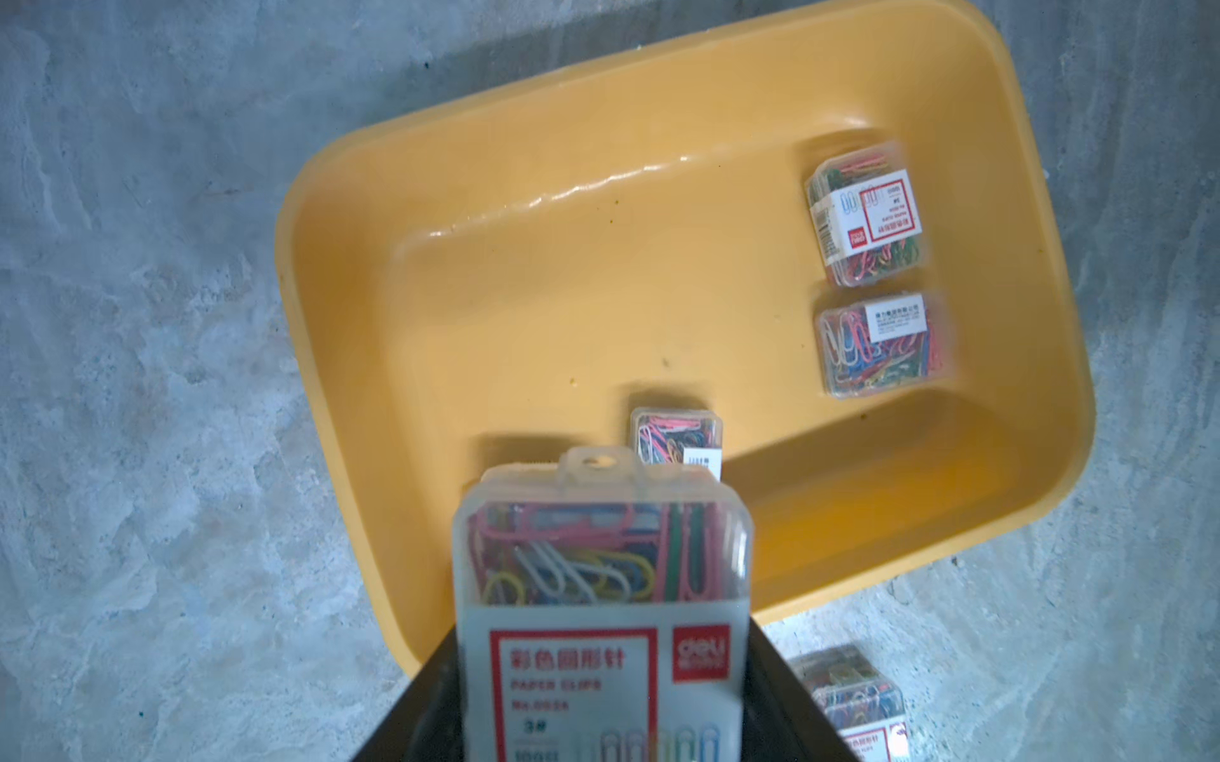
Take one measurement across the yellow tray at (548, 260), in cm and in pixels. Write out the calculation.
Real span ~ 36.1 cm
Edge pixels: (320, 435), (1059, 242)
Apparent span = sqrt((1059 - 320)**2 + (435 - 242)**2) = 764 px
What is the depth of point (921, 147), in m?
0.262
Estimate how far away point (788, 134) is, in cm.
26.1
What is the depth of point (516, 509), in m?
0.076
